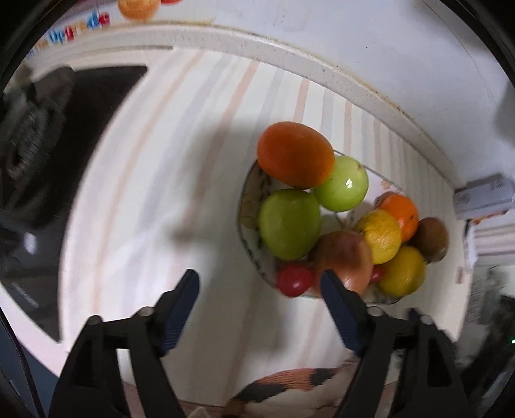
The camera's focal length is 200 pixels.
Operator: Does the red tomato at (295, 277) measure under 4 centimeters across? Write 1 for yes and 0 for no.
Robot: 1
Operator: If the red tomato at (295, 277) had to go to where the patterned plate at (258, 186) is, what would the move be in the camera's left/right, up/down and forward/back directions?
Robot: Left 3 centimeters, up 8 centimeters, forward 3 centimeters
